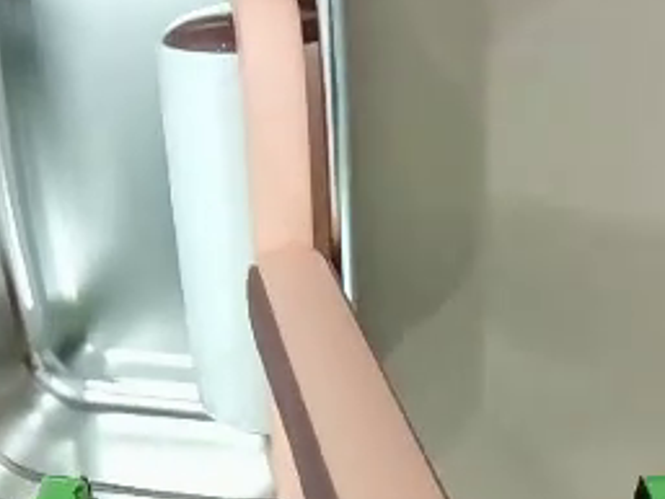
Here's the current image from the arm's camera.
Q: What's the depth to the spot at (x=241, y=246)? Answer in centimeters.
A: roughly 22.1 centimeters
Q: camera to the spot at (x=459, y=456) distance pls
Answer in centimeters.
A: roughly 29.1 centimeters
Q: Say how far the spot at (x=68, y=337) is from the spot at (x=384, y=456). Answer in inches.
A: roughly 7.5 inches
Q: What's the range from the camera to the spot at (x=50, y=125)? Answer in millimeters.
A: roughly 268 millimeters
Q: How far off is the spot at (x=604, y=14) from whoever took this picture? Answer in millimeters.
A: roughly 227 millimeters
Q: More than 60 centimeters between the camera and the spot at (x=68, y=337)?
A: no
